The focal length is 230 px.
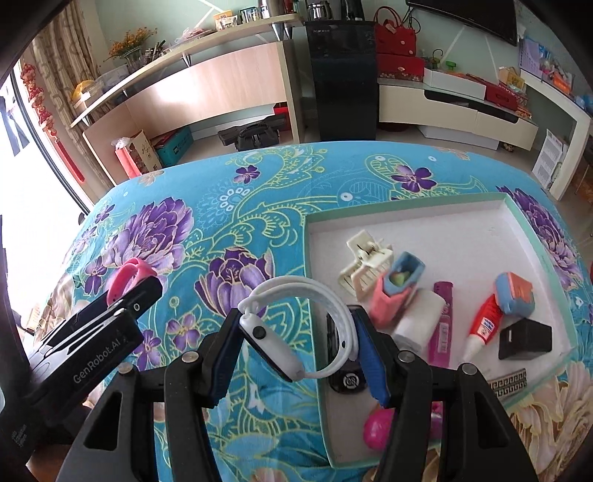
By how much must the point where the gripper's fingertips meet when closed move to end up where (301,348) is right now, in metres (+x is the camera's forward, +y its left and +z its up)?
(0.053, -0.004, -0.043)

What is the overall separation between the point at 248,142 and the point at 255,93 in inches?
13.09

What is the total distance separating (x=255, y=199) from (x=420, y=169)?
0.795ft

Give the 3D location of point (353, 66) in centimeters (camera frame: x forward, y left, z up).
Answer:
(77.7, -27.3, 89.4)

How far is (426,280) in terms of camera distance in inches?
7.62

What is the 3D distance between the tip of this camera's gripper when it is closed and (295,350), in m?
0.069

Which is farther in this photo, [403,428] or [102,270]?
[102,270]

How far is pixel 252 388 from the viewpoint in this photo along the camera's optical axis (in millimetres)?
166

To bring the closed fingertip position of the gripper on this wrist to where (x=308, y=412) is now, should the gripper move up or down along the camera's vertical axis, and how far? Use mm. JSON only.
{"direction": "down", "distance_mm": 87}

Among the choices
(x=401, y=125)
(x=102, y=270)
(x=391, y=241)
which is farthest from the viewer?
(x=401, y=125)

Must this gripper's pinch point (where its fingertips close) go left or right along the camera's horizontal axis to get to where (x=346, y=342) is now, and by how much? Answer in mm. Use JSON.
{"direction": "right", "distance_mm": 24}

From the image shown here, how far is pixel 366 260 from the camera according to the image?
17.2 centimetres

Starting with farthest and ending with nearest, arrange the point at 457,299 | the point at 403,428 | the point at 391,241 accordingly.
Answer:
the point at 391,241 > the point at 457,299 > the point at 403,428

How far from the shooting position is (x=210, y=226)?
0.922ft

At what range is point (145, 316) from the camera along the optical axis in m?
0.218

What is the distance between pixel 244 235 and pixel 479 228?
0.292 metres

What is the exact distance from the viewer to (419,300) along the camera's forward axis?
0.476ft

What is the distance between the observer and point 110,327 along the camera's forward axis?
0.257ft

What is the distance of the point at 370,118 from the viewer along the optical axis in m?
1.004

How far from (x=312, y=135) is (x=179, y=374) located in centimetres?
138.0

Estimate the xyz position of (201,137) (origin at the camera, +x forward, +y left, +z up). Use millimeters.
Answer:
(1488, 726, 914)

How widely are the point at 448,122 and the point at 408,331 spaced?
139.4 cm

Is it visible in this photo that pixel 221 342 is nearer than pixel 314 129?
Yes

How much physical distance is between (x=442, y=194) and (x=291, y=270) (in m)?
0.224

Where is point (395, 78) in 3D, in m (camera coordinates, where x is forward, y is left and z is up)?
(0.914, -0.575, 1.013)

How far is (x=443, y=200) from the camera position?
21.8 centimetres

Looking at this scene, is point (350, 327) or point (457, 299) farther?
point (457, 299)
